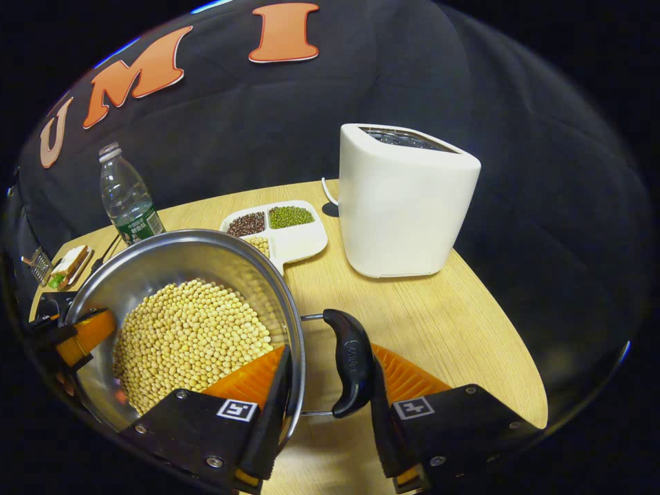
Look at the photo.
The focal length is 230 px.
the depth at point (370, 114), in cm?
Somewhere near 48.0 centimetres.
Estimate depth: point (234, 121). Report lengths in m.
That's 0.430 metres.
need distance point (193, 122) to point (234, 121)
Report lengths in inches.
Approximately 4.2 inches.
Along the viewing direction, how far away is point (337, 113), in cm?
47.1 centimetres or so.
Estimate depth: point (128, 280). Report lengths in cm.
18.3 centimetres or so.
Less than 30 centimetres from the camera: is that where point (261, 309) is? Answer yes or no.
yes
